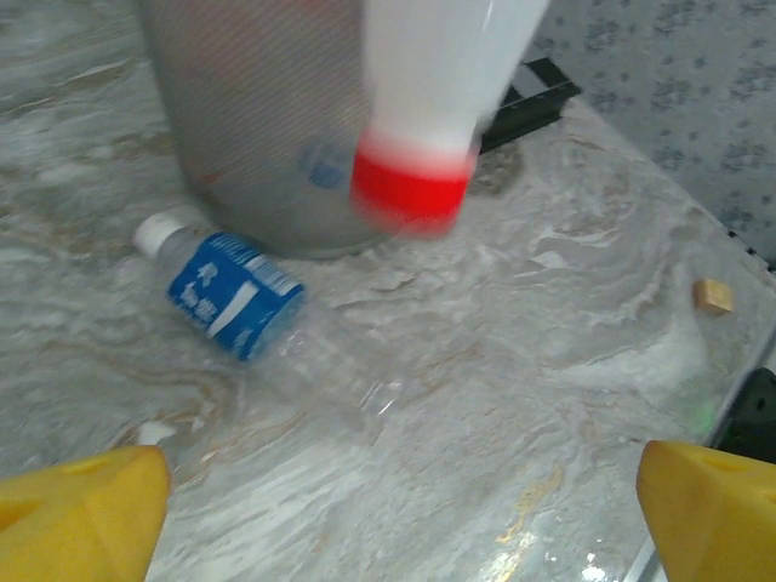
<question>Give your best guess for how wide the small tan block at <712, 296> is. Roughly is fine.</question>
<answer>4 centimeters</answer>
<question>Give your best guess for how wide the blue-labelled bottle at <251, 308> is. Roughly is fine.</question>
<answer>6 centimeters</answer>
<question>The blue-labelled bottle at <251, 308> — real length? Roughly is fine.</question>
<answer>21 centimeters</answer>
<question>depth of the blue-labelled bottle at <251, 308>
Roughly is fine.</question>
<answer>30 centimeters</answer>
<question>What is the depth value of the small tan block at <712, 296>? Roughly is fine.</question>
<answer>47 centimeters</answer>
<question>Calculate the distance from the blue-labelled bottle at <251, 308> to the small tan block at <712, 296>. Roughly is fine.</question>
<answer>45 centimeters</answer>
